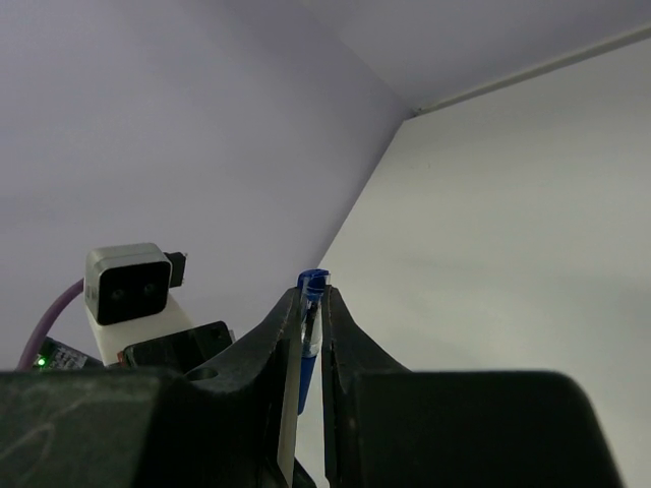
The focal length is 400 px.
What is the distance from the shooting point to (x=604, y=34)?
1.639 ft

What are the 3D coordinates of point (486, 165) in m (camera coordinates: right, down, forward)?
(0.211, -0.109, 0.531)

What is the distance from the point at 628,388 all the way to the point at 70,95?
0.773 meters

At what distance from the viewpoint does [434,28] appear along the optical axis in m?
0.643

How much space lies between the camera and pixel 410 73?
77.0 centimetres

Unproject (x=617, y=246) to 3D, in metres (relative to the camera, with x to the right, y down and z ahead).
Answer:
(0.241, 0.000, 0.330)

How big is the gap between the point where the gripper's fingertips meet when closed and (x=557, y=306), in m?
0.284

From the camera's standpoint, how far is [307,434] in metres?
0.521

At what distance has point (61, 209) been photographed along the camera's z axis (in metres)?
0.626

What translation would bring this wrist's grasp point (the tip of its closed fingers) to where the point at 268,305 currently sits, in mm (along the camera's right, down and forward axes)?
(-109, 94, 627)

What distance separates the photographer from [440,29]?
0.639m

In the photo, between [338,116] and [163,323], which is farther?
[338,116]

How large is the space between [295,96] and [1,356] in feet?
2.125

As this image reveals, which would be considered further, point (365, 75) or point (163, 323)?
point (365, 75)

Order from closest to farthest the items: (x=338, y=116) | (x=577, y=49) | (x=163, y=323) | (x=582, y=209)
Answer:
1. (x=163, y=323)
2. (x=582, y=209)
3. (x=577, y=49)
4. (x=338, y=116)

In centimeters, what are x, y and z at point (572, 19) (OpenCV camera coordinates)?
(31.4, -29.1, 51.0)

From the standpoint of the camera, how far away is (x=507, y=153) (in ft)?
1.679

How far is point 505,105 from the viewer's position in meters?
0.573

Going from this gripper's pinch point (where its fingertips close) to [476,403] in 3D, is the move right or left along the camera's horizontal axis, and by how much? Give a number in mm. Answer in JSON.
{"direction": "right", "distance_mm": 17}

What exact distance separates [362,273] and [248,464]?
578 mm

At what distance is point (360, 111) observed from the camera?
32.08 inches

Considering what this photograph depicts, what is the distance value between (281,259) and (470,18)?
0.508m

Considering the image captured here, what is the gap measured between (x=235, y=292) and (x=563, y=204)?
552 mm

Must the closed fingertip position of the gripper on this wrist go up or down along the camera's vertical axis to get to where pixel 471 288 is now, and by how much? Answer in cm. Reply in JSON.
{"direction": "down", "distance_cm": 2.6}

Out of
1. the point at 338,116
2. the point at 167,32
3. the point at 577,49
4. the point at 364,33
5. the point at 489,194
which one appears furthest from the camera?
the point at 338,116

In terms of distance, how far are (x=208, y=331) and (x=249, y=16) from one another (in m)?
0.662
